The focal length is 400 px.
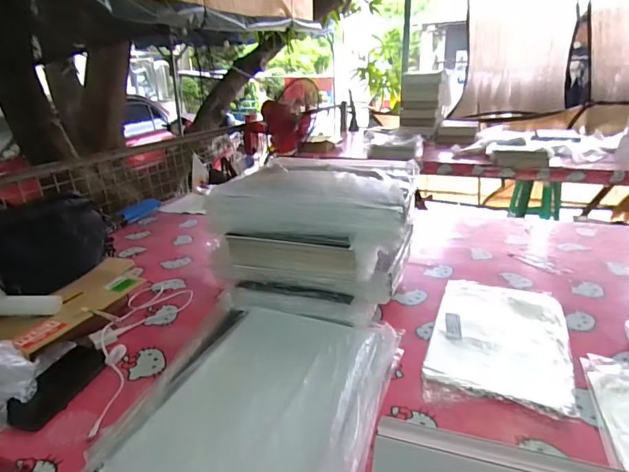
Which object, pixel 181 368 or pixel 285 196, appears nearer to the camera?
pixel 181 368

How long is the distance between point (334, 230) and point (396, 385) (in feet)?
0.94

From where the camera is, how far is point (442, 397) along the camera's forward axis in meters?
0.61

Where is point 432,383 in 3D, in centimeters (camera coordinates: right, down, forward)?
(19.0, 23.6, 63.7)

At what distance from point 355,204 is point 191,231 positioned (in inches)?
29.49

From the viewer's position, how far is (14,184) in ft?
3.84

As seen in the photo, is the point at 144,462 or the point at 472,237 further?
the point at 472,237

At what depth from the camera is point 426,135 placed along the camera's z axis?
106.25 inches

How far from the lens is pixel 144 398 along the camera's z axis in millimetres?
595

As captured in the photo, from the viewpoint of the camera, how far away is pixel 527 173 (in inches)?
80.76

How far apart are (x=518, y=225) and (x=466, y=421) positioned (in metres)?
0.87

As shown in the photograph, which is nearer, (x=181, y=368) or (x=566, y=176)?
(x=181, y=368)

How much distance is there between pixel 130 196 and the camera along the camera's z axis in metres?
1.55

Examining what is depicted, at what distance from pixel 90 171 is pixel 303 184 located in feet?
3.20

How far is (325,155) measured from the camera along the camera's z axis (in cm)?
265.6

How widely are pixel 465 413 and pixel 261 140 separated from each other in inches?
72.10

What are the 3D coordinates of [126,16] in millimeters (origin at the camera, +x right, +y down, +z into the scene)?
(-771, -900, 1627)

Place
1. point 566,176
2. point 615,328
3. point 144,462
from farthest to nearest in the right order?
1. point 566,176
2. point 615,328
3. point 144,462

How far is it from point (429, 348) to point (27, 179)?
1.18 meters

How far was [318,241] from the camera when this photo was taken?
2.458 feet

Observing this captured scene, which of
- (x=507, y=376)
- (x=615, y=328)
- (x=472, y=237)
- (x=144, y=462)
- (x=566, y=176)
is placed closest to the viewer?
(x=144, y=462)

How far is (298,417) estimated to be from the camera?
0.56 meters

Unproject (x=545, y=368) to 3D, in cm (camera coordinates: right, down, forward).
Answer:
(37.7, 21.7, 64.8)
